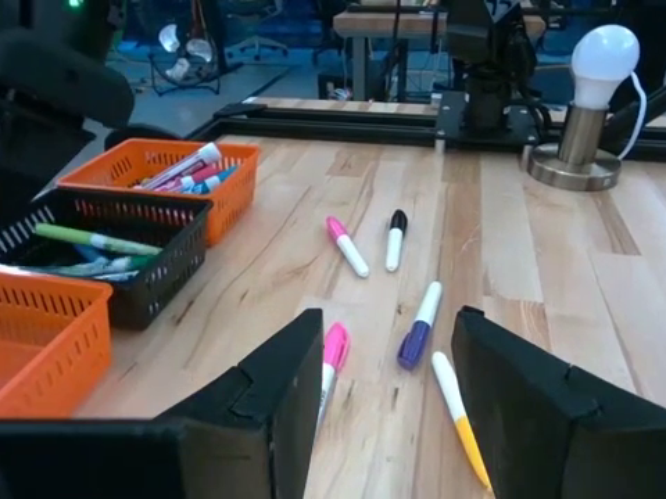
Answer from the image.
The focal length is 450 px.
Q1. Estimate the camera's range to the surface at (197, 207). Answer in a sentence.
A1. It's about 0.360 metres away.

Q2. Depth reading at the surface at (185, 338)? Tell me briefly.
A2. Somewhere near 0.308 metres.

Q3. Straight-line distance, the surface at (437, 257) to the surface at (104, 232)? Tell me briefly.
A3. Around 0.289 metres.

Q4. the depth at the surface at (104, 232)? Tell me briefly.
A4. Estimated at 0.399 metres.

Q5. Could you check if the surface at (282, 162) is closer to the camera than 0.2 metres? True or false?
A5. False.

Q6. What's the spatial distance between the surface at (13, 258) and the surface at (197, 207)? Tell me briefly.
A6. About 0.147 metres, straight-line.

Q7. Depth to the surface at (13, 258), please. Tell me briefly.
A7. About 0.356 metres.

